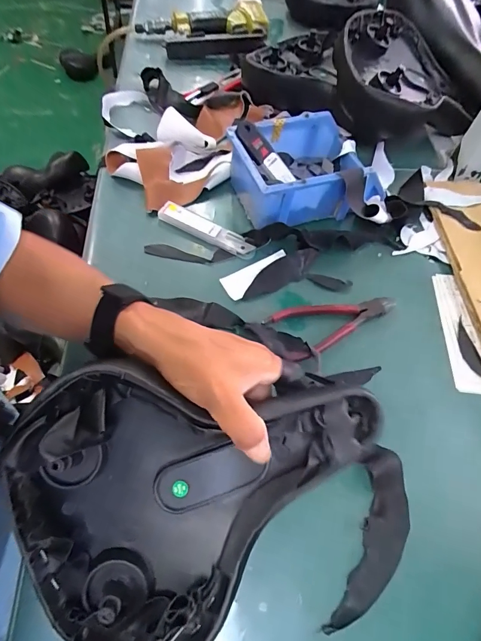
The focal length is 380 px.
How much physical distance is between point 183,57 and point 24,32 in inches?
79.70

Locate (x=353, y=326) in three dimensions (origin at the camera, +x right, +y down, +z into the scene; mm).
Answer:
(122, 7, 407)

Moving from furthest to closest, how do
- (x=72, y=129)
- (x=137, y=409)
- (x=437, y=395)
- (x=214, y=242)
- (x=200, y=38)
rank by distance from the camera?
(x=72, y=129) > (x=200, y=38) > (x=214, y=242) > (x=437, y=395) > (x=137, y=409)

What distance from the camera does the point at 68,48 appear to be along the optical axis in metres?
2.018

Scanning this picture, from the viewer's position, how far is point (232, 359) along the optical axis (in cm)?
25.0

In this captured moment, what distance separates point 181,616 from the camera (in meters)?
0.219

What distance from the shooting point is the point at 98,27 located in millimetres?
2048

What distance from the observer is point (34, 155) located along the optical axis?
1.520 meters

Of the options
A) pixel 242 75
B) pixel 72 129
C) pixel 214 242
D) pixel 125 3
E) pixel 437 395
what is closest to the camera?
pixel 437 395

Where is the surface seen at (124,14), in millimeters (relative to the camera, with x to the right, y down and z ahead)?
(-590, -1552, 1918)

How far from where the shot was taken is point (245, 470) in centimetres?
25.2

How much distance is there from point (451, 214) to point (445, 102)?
176 mm

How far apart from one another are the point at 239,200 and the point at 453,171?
316mm

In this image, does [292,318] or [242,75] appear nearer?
[292,318]

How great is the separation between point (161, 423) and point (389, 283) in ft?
1.065

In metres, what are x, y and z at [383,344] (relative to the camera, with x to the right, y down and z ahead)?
(0.153, 0.026, 0.405)

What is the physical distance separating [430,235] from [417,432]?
0.261 m

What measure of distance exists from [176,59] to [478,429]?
715 mm

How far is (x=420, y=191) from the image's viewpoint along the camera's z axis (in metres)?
0.520

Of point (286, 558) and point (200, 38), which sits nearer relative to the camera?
point (286, 558)

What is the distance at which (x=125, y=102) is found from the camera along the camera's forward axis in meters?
0.585

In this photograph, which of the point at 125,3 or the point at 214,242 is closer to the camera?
the point at 214,242

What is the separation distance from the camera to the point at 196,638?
0.765ft
